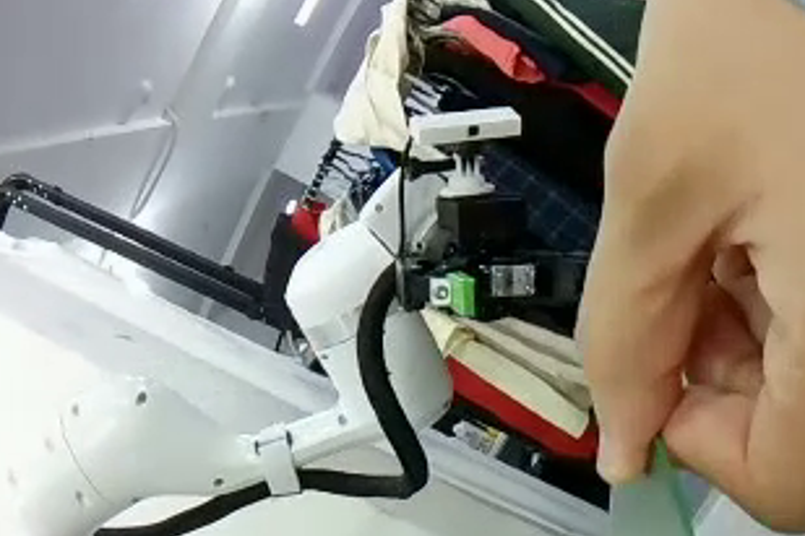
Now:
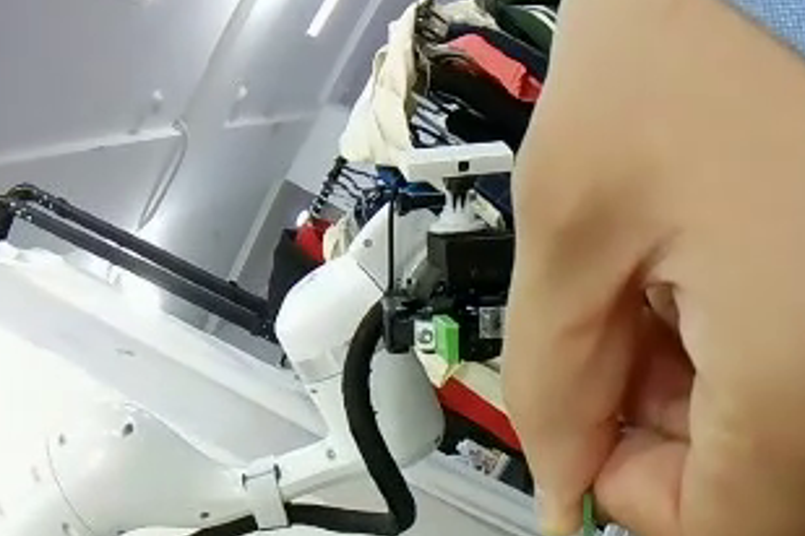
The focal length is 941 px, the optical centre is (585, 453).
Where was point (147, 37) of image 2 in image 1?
[135, 27]
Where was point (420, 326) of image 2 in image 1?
[436, 283]
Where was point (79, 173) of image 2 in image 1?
[70, 164]
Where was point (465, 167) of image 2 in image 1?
[474, 132]
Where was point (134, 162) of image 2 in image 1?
[124, 152]
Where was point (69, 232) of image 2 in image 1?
[64, 220]
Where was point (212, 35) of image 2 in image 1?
[200, 25]
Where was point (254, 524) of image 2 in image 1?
[266, 490]
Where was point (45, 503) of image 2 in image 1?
[59, 471]
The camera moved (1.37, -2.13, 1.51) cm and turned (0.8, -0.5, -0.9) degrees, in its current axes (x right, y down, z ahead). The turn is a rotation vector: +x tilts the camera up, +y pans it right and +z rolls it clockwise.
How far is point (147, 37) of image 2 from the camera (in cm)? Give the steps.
Same point in image 1: (135, 27)
Lens distortion: too large to triangulate
Depth ≈ 294.7 cm
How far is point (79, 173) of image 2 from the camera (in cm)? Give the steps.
Same point in image 1: (70, 164)
Lens distortion: too large to triangulate
Depth ≈ 297.5 cm
